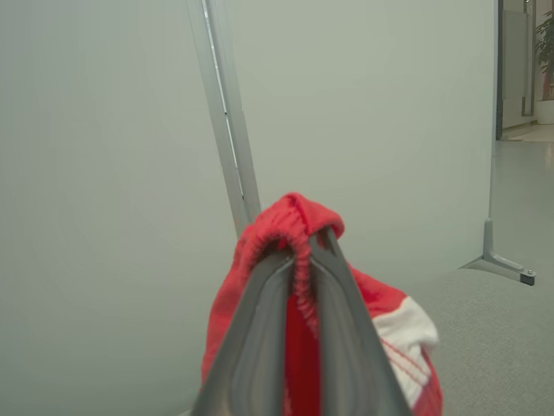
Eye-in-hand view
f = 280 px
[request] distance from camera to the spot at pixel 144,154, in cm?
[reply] Looks like 56.7 cm.
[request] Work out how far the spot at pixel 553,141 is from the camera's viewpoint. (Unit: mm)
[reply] Approximately 3285 mm.
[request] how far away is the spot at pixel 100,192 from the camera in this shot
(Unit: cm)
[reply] 54.9 cm.
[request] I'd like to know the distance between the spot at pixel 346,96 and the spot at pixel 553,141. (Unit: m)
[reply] It comes to 4.251 m.
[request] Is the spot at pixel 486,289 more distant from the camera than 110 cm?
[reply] No.
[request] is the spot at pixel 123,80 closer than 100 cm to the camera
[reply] Yes.
